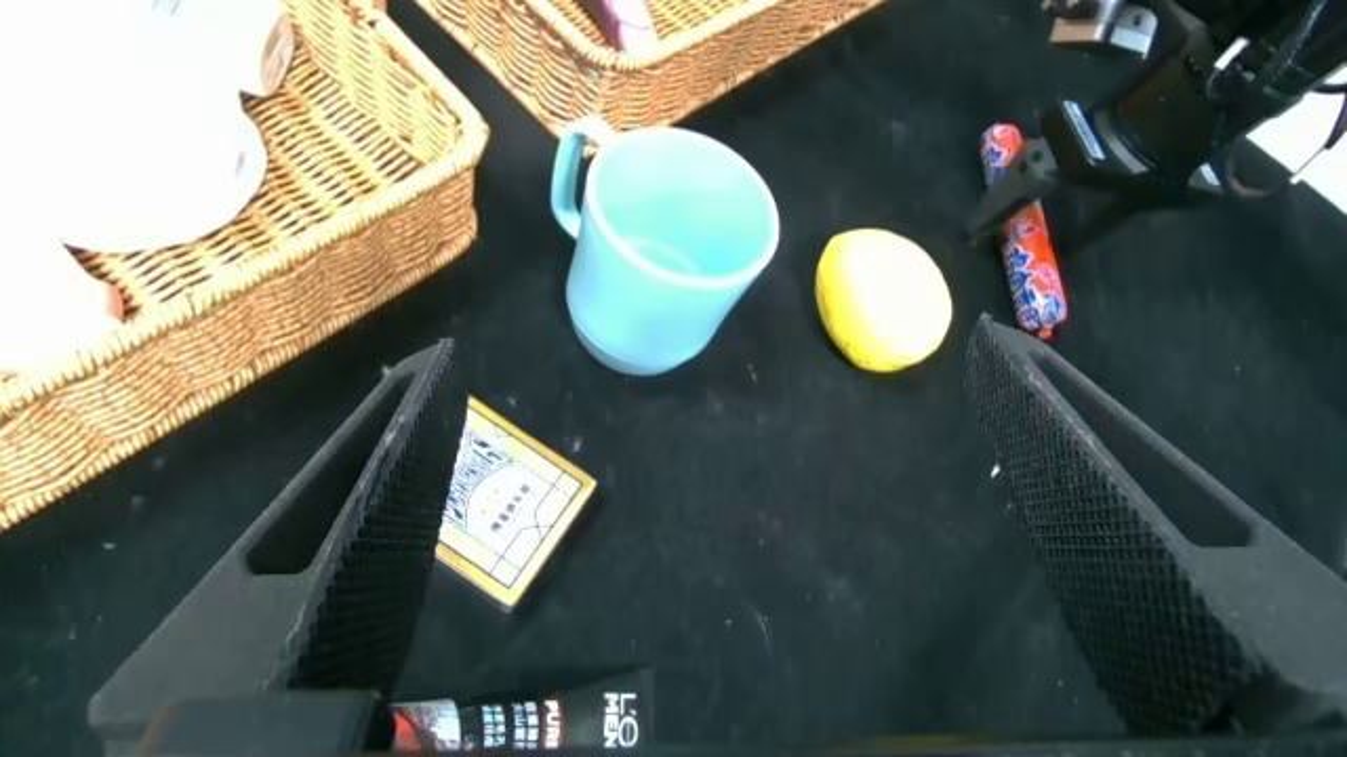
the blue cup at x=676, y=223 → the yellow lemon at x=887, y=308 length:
115mm
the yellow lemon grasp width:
67mm
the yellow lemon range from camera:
342mm
